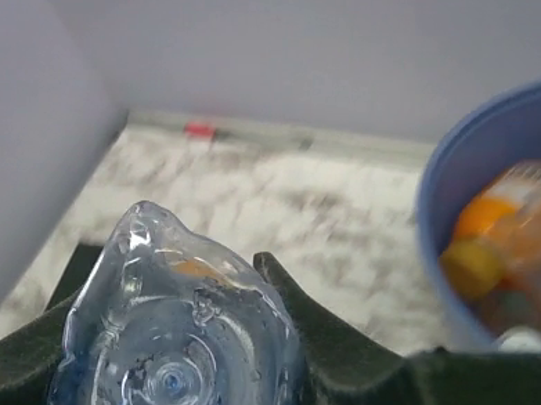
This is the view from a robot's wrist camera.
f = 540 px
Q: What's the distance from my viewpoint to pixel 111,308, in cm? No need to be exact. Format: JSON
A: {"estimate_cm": 10}
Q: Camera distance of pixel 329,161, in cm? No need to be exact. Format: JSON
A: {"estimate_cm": 78}
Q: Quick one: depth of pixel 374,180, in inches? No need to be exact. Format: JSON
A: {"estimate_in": 29}
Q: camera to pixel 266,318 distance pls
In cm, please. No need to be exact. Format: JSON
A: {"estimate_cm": 10}
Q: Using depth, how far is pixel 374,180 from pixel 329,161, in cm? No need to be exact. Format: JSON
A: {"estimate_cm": 7}
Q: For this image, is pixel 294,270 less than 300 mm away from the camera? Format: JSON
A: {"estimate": false}
